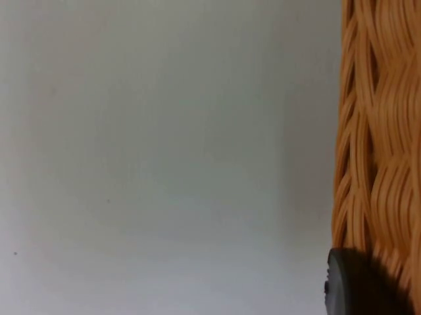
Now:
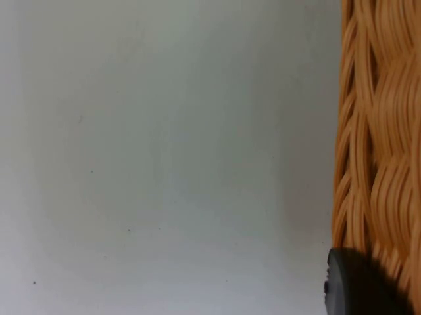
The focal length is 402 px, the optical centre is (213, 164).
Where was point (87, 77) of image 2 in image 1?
[59, 52]
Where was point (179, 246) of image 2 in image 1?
[162, 217]
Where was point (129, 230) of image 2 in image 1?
[111, 204]
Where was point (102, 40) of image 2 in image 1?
[73, 12]
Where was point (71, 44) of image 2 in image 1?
[40, 18]
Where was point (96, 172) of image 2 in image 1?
[74, 148]
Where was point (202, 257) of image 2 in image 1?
[185, 227]
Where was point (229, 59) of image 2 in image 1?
[207, 27]
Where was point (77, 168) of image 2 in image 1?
[55, 144]
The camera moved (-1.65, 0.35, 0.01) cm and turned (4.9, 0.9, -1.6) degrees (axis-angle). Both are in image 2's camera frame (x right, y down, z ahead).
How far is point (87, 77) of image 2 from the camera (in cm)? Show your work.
Match in image 1: (59, 52)
Lens distortion: small
With the camera's turn undone = (59, 52) rotated by (-4.9, -0.9, 1.6) degrees = (58, 83)
Parallax in x = 58 - 87 = -29 px
Pixels from centre = 58 - 213 = -155 px
Depth = (focal length * move right - pixels from centre * move ahead) / parallax = (402 * (-1.65) - (-155) * 0.01) / (-29) = (-663.3 - (-1.55)) / (-29) = -661.75 / (-29) = 22.8 cm
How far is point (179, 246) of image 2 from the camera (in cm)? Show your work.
Match in image 1: (162, 217)
Lens distortion: small
With the camera's turn undone = (162, 217) rotated by (-4.9, -0.9, 1.6) degrees = (153, 251)
Parallax in x = 153 - 179 = -26 px
Pixels from centre = 153 - 213 = -60 px
Depth = (focal length * move right - pixels from centre * move ahead) / parallax = (402 * (-1.65) - (-60) * 0.01) / (-26) = (-663.3 - (-0.6)) / (-26) = -662.7 / (-26) = 25.5 cm
